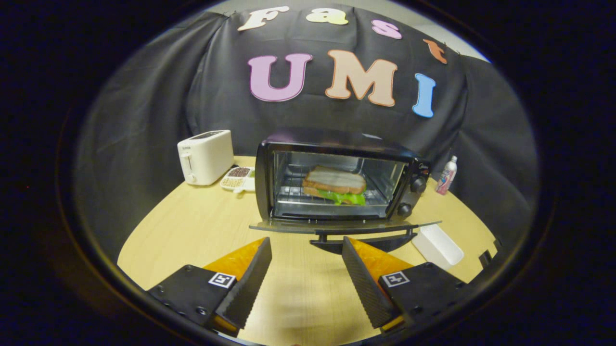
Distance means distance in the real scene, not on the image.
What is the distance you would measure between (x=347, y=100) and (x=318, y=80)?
172mm

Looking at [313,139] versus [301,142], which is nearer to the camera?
[301,142]

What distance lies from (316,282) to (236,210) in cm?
27.1

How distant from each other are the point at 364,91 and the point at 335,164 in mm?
463

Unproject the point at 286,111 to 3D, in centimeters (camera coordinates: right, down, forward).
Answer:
(-11.6, -36.6, 66.7)

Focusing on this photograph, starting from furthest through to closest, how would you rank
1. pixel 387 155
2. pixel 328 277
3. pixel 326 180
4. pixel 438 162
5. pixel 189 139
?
pixel 438 162
pixel 189 139
pixel 326 180
pixel 387 155
pixel 328 277

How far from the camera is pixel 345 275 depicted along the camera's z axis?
0.705 ft

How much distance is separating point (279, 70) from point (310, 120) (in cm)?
32.8

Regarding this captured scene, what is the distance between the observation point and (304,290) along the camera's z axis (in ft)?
0.597

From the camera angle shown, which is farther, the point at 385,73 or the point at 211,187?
the point at 385,73

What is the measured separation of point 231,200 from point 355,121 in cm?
65.3

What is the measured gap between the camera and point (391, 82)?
22.23 inches

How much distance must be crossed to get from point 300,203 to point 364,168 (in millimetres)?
269

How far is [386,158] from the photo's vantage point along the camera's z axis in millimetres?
259

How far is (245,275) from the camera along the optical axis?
74mm

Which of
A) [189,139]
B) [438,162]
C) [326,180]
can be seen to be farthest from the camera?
[438,162]

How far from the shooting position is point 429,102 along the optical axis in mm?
600

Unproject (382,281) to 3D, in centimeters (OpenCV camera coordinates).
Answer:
(3.9, 6.5, 6.3)

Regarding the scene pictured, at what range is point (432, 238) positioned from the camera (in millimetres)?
242

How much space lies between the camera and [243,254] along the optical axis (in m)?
0.103

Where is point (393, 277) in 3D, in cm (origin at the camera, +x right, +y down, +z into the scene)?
(4.6, 6.3, 6.2)

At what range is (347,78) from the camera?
0.569 m
